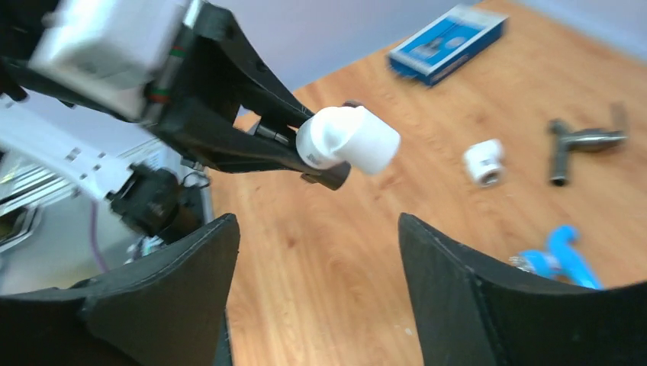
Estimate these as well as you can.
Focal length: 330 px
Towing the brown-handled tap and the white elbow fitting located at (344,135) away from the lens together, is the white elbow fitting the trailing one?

yes

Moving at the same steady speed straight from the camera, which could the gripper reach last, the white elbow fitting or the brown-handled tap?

the brown-handled tap

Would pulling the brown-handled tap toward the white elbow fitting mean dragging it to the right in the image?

no

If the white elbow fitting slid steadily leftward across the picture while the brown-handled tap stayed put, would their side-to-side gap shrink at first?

no

